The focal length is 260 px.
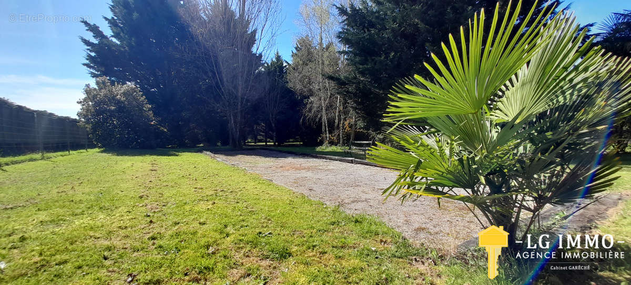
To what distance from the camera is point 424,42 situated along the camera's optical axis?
986 cm

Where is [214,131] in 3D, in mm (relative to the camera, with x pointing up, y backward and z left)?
(957, -22312, 8729)

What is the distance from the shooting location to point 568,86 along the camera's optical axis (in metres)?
1.62

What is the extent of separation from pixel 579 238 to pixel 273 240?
2.62 metres

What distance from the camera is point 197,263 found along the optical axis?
7.01 ft

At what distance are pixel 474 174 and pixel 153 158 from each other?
12.1m

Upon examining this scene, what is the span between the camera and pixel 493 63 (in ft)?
4.37

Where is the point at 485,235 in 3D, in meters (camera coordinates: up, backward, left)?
(-0.57, -1.59, -1.05)

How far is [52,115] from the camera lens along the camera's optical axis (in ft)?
40.5

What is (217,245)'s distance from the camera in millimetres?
2475

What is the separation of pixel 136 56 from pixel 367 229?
23.2 m

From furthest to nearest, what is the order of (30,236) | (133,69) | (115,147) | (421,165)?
(133,69) → (115,147) → (30,236) → (421,165)

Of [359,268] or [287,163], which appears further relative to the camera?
[287,163]

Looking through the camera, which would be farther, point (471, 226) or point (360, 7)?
point (360, 7)

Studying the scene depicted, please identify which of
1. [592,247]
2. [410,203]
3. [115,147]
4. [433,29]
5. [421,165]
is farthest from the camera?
[115,147]

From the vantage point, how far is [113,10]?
19844mm

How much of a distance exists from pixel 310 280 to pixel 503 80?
1805 millimetres

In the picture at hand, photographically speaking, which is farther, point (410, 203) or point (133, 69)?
point (133, 69)

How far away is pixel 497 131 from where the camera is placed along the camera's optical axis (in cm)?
188

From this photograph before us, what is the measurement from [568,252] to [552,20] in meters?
1.74

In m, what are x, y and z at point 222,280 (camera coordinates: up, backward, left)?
(-1.04, -1.94, 0.70)

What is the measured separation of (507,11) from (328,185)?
469 centimetres

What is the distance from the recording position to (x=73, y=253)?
2.27 meters
